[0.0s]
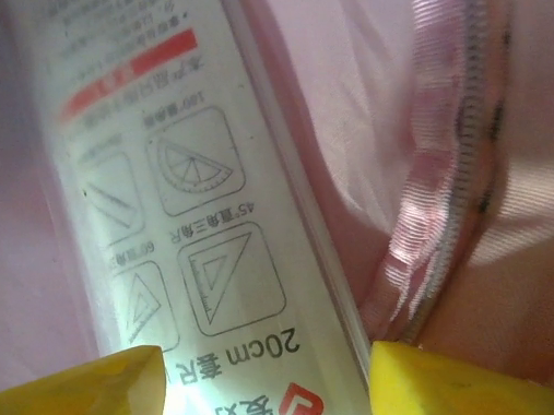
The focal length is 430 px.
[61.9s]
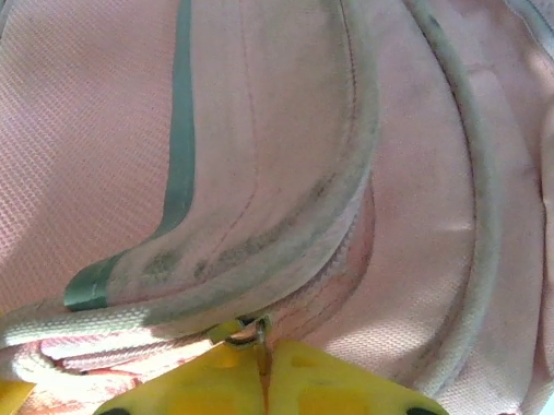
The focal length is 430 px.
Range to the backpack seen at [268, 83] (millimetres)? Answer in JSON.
{"result_mm": 145}
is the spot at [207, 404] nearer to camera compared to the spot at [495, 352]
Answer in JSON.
{"result": true}
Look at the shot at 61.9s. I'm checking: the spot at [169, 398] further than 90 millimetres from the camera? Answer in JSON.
{"result": false}
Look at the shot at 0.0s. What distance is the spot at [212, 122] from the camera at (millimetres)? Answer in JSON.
{"result_mm": 107}
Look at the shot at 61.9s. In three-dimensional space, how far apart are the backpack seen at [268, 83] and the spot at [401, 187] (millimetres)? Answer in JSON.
{"result_mm": 57}
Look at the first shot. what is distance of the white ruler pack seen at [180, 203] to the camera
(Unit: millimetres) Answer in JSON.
{"result_mm": 109}
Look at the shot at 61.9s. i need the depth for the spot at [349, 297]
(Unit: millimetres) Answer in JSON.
{"result_mm": 133}
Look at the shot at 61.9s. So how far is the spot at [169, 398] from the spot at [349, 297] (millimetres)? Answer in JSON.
{"result_mm": 75}
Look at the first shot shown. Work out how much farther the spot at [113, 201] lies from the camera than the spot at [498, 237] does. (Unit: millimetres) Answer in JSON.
{"result_mm": 29}
